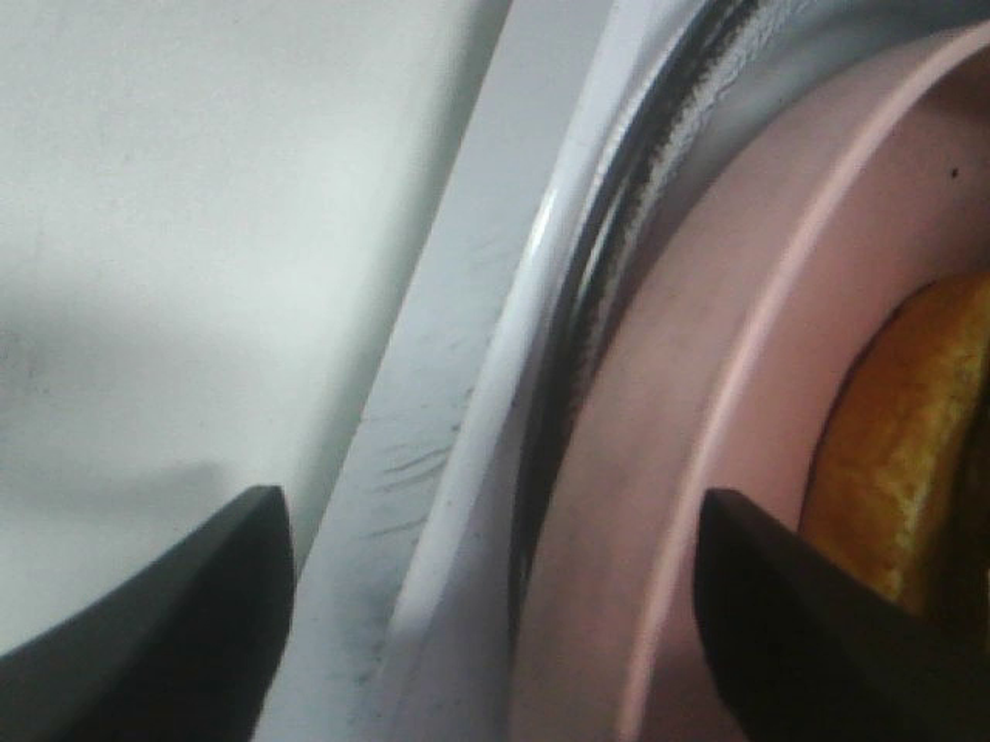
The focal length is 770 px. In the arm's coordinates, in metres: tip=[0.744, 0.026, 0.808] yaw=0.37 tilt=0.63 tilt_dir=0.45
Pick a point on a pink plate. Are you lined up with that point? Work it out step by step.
Pink plate: at (857, 201)
Where the gripper would land if lowered vertically: (472, 524)
Error right in the image: about 0.095 m
Error up in the image: about 0.046 m
Image right, in the arm's axes = (cos(yaw), sin(yaw)) = (cos(0.37), sin(0.37)) = (0.932, 0.362)
Image up, in the arm's axes = (-sin(yaw), cos(yaw)) = (-0.362, 0.932)
Move = error right * image right + error up * image up = 0.095 * (0.932, 0.362) + 0.046 * (-0.362, 0.932) = (0.072, 0.077) m
Target = tip + move = (0.744, 0.026) + (0.072, 0.077) = (0.816, 0.103) m
Length of the move = sqrt(0.072^2 + 0.077^2) = 0.105 m
Lined up (within 0.02 m)? 0.105 >= 0.02, so no
